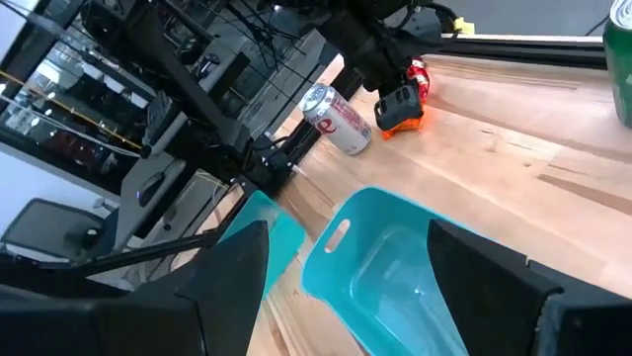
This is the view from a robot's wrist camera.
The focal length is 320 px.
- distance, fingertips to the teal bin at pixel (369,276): 31.8 centimeters
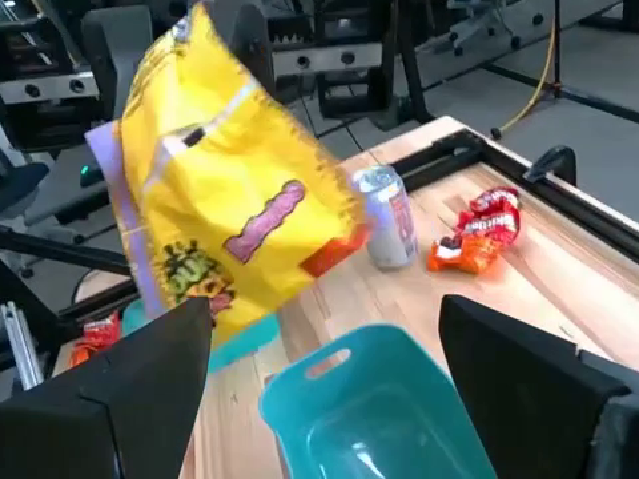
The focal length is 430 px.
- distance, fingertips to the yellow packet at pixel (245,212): 3.3 centimeters
